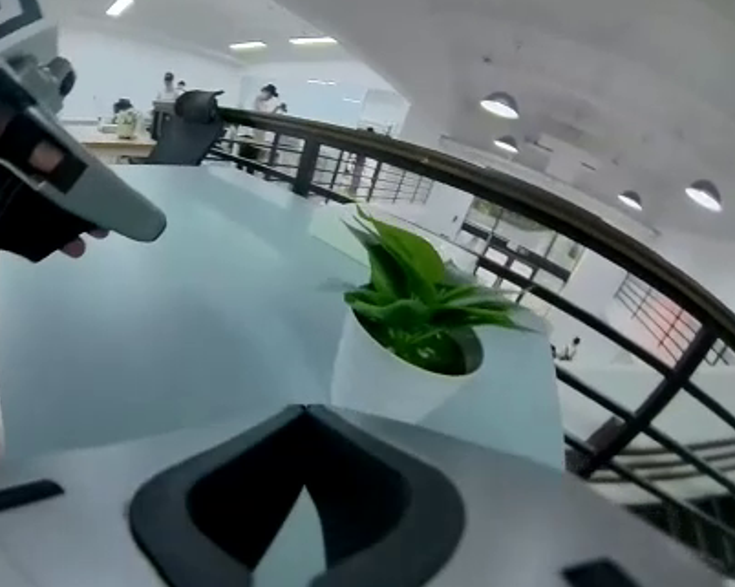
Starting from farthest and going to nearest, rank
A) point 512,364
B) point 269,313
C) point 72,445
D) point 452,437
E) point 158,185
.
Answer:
1. point 158,185
2. point 512,364
3. point 269,313
4. point 452,437
5. point 72,445

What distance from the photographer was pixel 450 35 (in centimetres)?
322.2

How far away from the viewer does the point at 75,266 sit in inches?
8.72

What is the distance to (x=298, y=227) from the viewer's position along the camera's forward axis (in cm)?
57.9

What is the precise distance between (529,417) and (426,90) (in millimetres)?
5661

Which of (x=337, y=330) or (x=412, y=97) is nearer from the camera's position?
(x=337, y=330)

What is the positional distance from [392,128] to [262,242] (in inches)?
215.15

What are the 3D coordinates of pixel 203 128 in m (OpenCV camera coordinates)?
(-0.676, -0.712, 0.921)

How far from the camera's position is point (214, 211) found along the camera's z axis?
50.3 cm

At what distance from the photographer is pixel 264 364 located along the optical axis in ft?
0.765

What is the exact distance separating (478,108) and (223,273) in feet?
22.050

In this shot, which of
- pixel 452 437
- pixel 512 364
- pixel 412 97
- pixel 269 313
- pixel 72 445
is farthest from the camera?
pixel 412 97

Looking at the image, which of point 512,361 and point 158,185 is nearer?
point 512,361

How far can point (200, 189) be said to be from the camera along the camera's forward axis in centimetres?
60.2

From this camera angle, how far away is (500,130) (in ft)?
17.810

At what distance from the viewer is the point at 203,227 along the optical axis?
1.388 ft

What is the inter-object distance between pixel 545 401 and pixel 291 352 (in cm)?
31.6

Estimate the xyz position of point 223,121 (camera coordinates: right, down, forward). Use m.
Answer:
(-0.570, -0.719, 0.911)

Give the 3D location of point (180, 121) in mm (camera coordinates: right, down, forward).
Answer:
(-865, -831, 973)

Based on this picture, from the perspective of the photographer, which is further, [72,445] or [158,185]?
[158,185]

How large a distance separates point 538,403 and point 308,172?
92.9cm

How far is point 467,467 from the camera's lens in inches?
8.26

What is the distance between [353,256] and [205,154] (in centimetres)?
87.8
